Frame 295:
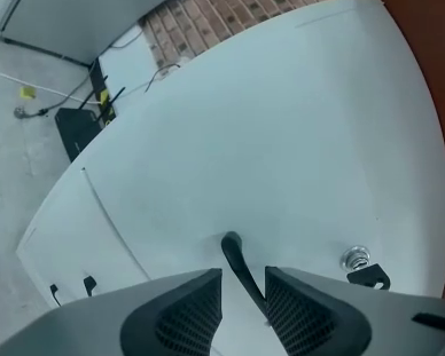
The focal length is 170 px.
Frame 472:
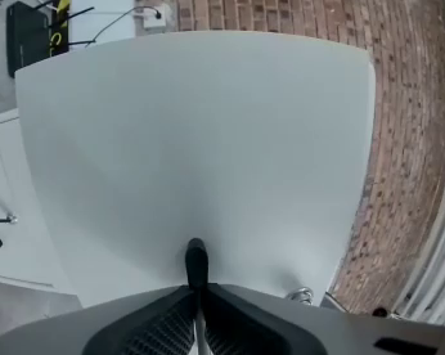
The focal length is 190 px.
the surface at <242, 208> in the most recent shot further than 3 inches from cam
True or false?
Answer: True.
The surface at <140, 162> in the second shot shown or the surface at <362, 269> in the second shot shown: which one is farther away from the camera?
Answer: The surface at <362, 269> in the second shot shown.
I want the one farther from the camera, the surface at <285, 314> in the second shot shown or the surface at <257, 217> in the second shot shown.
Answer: The surface at <257, 217> in the second shot shown.
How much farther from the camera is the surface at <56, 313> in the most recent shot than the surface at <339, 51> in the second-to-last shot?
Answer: 13.5 inches.
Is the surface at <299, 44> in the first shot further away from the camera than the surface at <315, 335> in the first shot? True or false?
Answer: True.
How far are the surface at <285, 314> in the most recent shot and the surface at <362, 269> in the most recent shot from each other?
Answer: 63.1 inches.
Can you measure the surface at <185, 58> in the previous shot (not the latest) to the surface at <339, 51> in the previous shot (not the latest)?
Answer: 30.5 inches.
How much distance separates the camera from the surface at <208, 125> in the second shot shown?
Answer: 3.8 inches.
